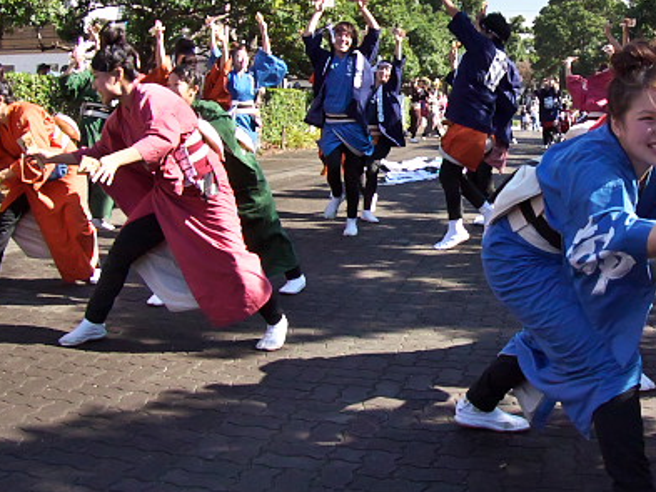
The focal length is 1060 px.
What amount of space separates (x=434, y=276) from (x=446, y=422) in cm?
360

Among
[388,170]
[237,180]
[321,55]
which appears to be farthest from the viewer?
[388,170]

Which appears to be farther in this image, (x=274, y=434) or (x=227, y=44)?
(x=227, y=44)

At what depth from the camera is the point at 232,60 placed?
1198 centimetres

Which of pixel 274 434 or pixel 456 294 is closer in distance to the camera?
pixel 274 434

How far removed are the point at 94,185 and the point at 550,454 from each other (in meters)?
7.65

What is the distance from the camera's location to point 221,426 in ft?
16.1

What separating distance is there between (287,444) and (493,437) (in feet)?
2.82

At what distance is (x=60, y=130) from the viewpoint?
8.30 m

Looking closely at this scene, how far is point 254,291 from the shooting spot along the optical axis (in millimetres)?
5944

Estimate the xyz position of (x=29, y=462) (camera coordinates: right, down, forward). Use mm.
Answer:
(-1161, 851, 4622)

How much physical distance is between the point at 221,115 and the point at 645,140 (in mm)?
4161

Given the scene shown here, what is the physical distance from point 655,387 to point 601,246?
7.41 ft

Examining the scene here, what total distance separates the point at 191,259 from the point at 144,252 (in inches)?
17.3

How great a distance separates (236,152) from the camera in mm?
6866

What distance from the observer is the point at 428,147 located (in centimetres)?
2946

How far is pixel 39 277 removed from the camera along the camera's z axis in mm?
8639

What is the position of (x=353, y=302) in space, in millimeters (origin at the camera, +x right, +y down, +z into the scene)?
(187, 381, 7396)

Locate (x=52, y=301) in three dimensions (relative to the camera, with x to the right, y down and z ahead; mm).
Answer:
(-1834, 352, 7759)

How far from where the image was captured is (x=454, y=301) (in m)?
7.37

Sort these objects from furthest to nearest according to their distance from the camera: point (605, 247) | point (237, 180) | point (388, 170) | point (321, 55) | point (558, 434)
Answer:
point (388, 170)
point (321, 55)
point (237, 180)
point (558, 434)
point (605, 247)

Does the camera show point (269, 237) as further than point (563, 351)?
Yes

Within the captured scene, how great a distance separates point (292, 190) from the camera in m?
15.5
